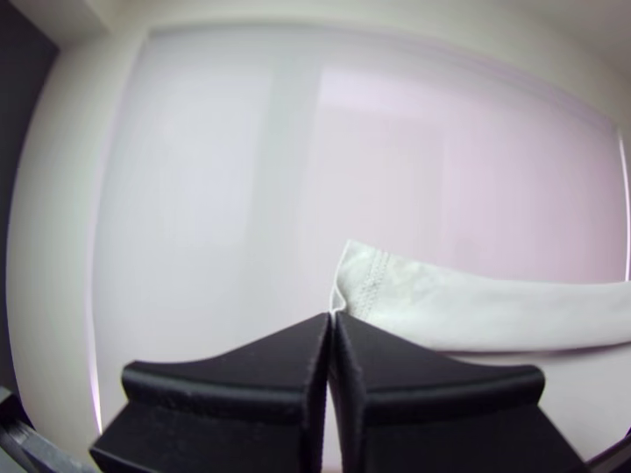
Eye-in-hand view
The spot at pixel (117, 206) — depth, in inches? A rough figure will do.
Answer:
21 inches.
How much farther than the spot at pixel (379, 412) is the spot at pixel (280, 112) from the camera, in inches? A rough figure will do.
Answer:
20 inches.
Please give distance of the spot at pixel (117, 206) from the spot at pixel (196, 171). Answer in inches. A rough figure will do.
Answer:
8 inches.
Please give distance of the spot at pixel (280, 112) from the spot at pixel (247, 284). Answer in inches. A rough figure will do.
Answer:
13 inches.
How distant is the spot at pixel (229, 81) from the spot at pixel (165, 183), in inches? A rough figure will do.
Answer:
10 inches.
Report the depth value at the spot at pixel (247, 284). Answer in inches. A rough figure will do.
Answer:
20 inches.
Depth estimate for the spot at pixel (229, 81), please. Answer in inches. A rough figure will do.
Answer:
22 inches.
